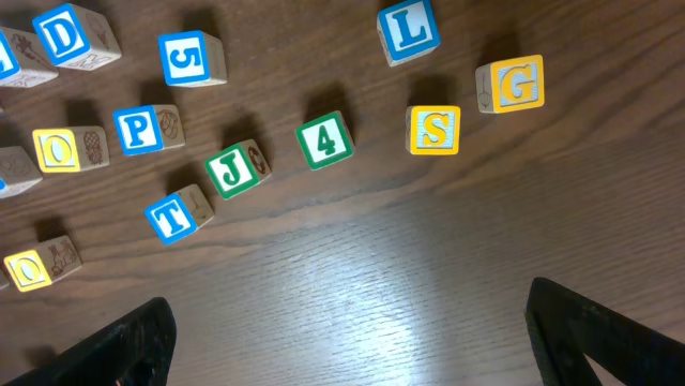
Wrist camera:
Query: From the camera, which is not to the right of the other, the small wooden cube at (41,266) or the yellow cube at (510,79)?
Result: the small wooden cube
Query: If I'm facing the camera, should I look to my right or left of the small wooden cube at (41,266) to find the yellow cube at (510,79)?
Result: left
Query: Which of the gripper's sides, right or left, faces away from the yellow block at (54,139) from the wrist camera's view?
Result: right
